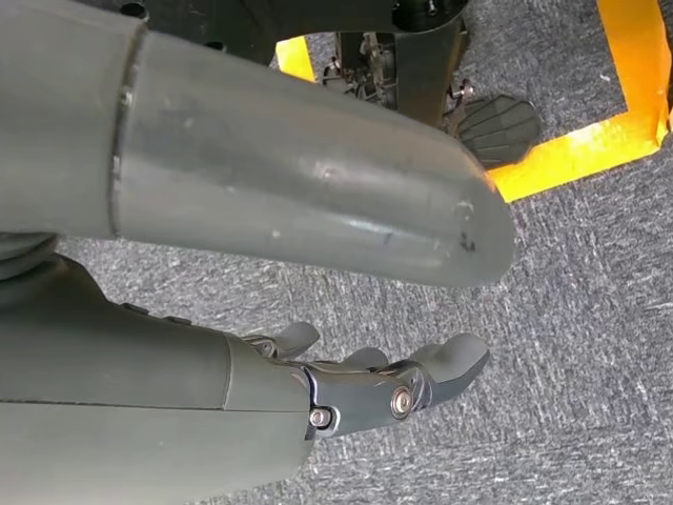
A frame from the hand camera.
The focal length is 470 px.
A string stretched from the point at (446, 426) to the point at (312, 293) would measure 0.284 m.
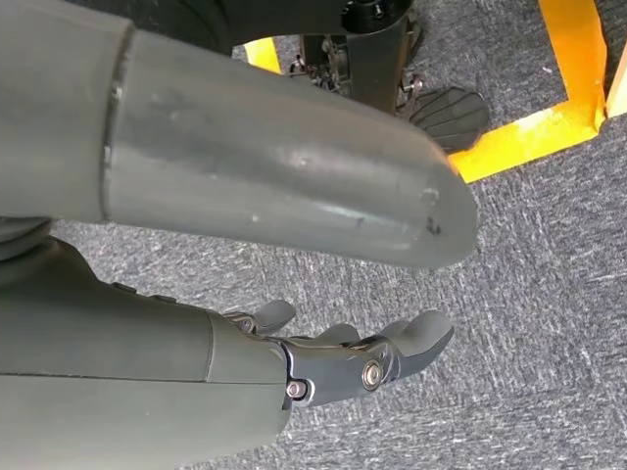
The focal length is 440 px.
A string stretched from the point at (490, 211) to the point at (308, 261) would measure 0.304 m.
